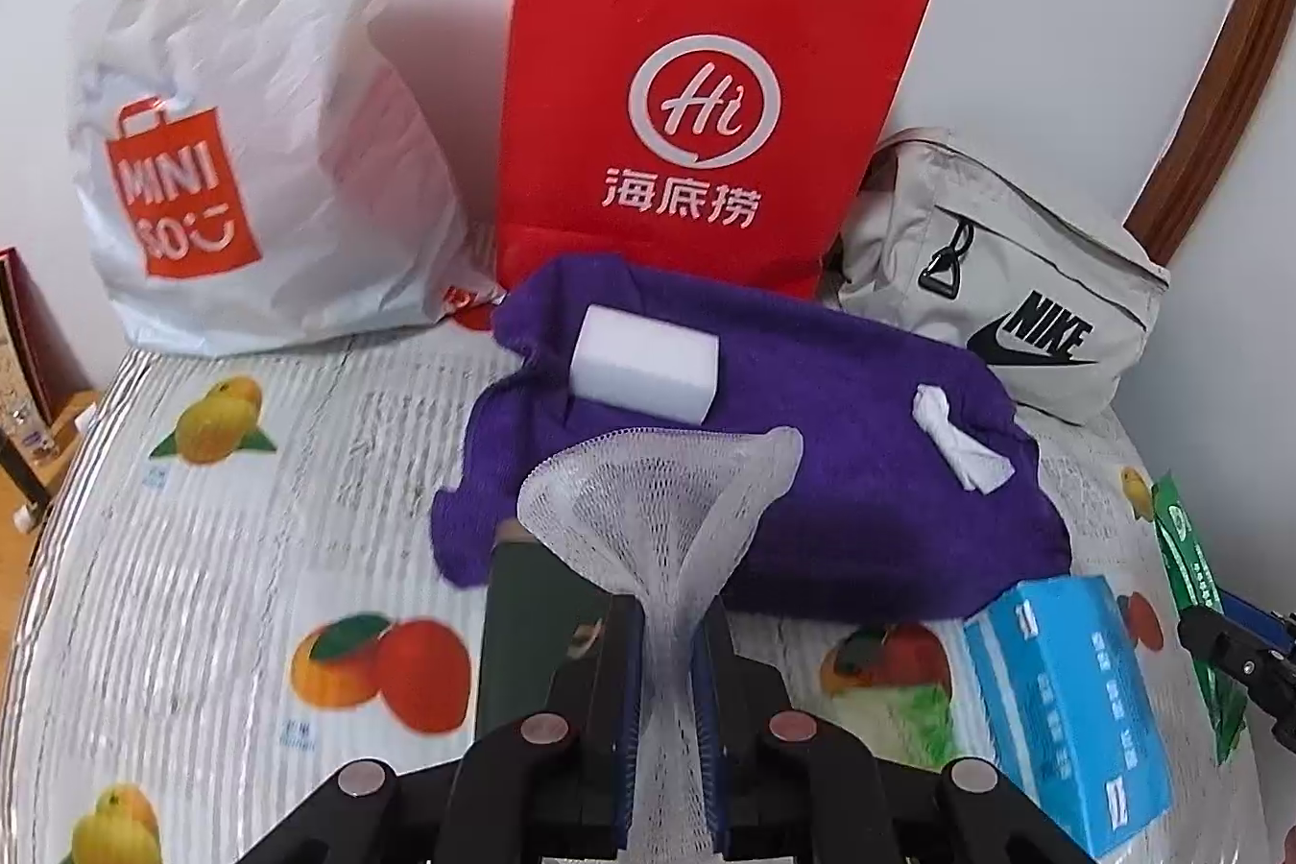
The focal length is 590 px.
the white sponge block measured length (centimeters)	8
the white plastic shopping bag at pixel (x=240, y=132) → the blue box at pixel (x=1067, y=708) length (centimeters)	46
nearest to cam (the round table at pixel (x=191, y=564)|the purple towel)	round table
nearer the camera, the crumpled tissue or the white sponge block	white sponge block
